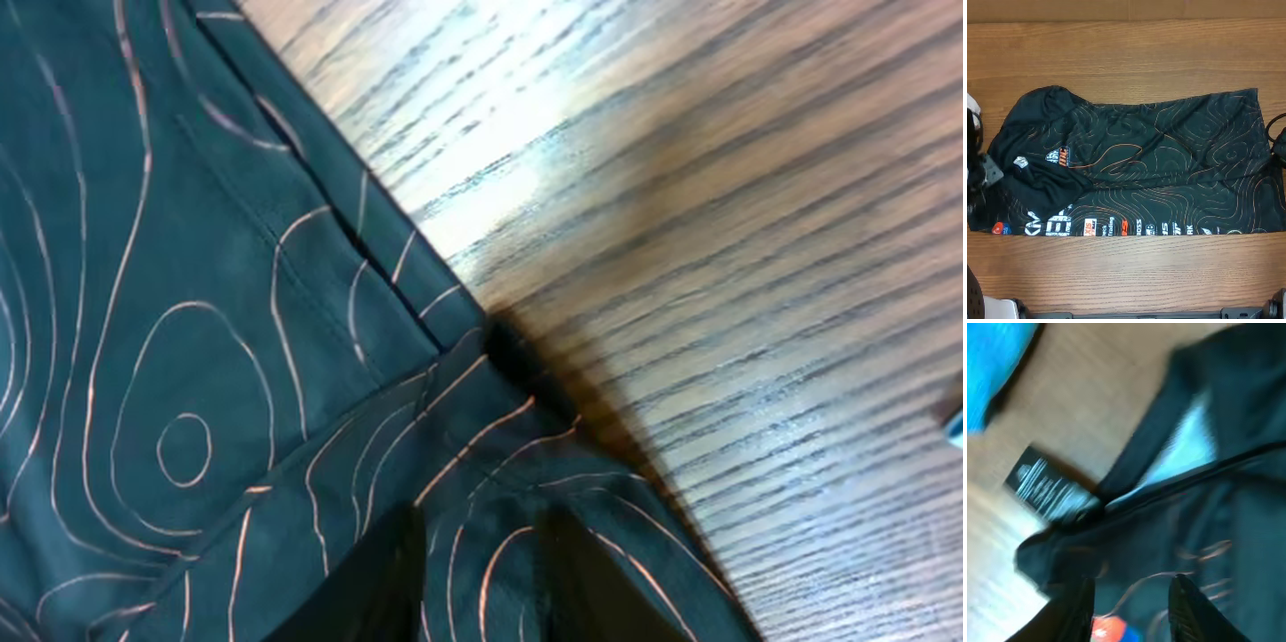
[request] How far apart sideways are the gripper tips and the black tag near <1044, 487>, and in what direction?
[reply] Left 4.7 centimetres.
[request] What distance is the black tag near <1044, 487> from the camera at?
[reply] ~15.4 centimetres.
